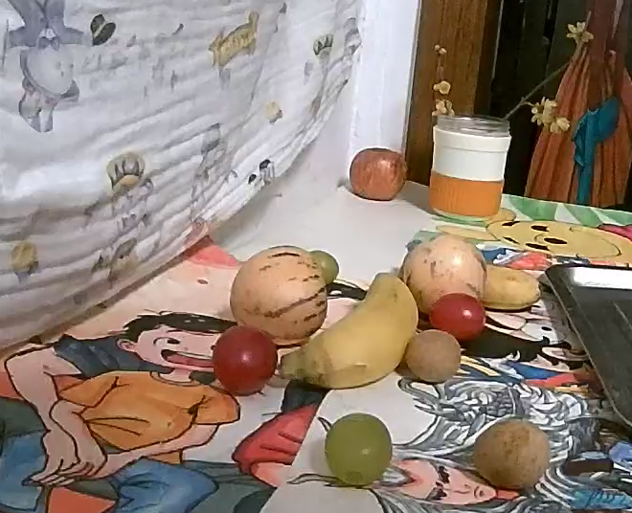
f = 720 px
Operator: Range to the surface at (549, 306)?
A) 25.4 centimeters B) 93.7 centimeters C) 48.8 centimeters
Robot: C
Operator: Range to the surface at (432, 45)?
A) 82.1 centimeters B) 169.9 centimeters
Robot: A
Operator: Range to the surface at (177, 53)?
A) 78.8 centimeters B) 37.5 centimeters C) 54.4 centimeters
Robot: B
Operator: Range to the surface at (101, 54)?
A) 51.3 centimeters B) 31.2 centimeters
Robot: B
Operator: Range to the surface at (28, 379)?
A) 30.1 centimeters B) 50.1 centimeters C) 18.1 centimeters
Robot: A
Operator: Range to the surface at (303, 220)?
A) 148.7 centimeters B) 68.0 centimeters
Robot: B
